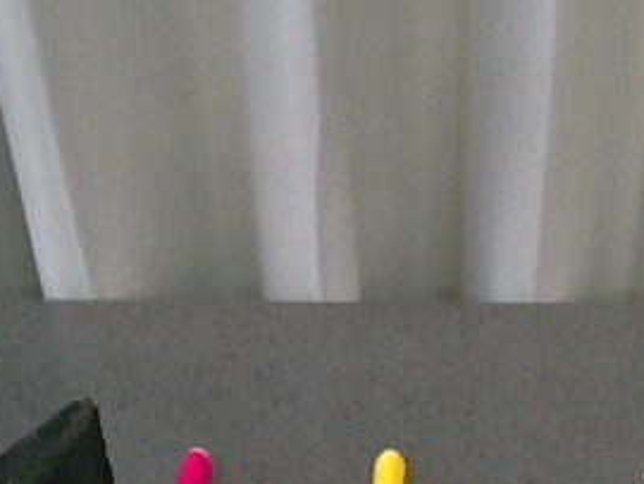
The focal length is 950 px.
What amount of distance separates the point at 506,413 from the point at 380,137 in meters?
0.201

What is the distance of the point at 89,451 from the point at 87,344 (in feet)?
1.799

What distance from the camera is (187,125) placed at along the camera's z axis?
65.6 centimetres

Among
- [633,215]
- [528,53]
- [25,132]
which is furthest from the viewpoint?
[633,215]

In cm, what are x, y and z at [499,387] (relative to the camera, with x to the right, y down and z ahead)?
(10.7, 8.7, 56.4)

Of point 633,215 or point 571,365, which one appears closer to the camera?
point 571,365

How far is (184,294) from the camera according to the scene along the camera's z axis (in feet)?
2.353

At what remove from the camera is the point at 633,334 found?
60.2cm

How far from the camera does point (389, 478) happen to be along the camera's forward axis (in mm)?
487

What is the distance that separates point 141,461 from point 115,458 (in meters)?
0.015

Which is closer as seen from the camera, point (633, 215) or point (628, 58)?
point (628, 58)

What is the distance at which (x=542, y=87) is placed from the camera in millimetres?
565

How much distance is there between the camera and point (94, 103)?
605 millimetres

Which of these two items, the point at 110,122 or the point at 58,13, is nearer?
the point at 58,13

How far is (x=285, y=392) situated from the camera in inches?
22.57

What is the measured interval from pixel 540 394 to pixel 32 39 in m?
0.362

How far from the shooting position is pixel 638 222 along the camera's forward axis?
26.08 inches

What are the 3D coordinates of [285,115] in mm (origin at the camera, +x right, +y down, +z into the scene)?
(-22, -79, 596)

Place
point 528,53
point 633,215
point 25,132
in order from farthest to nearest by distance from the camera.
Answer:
point 633,215 → point 25,132 → point 528,53

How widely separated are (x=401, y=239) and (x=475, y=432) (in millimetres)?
192

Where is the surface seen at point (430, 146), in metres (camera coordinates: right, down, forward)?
(0.075, -0.066, 0.651)

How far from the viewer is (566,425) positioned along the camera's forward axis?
53.0cm

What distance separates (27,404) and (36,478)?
519mm
